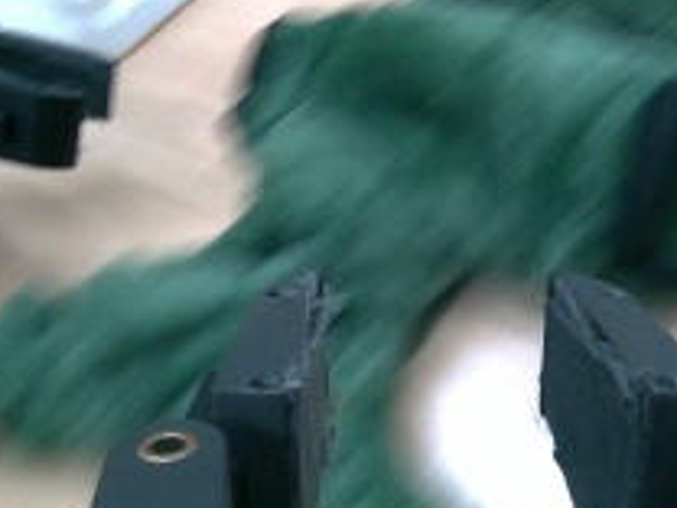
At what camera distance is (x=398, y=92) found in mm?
218

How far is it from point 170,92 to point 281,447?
0.30 m

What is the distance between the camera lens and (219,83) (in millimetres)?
332

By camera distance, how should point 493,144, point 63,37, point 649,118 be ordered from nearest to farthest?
point 649,118 < point 493,144 < point 63,37

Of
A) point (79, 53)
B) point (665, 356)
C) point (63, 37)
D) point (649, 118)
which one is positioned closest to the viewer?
point (665, 356)

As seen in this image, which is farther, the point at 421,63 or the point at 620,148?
the point at 421,63

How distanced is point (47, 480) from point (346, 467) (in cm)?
10.1

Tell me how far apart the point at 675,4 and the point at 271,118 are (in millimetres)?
136

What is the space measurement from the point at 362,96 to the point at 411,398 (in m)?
0.10

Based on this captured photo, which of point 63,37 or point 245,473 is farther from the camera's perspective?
point 63,37

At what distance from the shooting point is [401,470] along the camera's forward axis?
16.7cm

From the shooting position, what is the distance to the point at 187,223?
0.27 meters

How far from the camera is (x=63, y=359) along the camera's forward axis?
0.21 m

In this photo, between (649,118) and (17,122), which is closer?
(649,118)

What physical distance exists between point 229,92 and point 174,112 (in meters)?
0.03

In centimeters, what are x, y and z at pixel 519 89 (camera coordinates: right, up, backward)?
(4.9, 4.5, -19.2)

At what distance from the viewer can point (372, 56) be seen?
0.729 ft

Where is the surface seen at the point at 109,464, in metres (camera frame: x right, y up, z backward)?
(-0.022, -0.020, -0.067)

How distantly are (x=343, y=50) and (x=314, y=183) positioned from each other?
47 millimetres

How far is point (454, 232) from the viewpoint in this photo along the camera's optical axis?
198 mm

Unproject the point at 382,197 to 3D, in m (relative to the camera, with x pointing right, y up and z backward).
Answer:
(0.013, 0.016, -0.208)

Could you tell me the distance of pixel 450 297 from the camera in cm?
20.0

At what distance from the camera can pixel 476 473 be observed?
162mm
